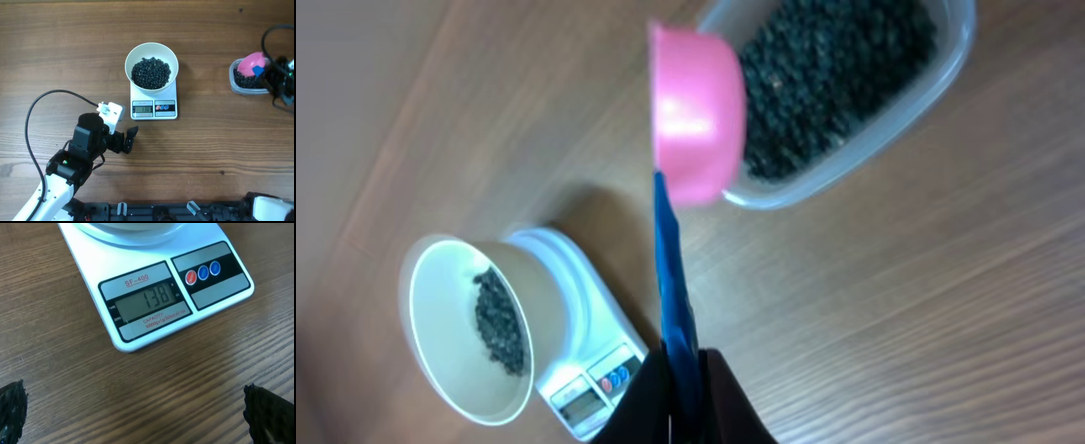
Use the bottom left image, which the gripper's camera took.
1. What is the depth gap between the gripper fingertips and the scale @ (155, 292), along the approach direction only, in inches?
4.8 in
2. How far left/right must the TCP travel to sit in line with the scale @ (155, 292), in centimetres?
right: 1.2 cm
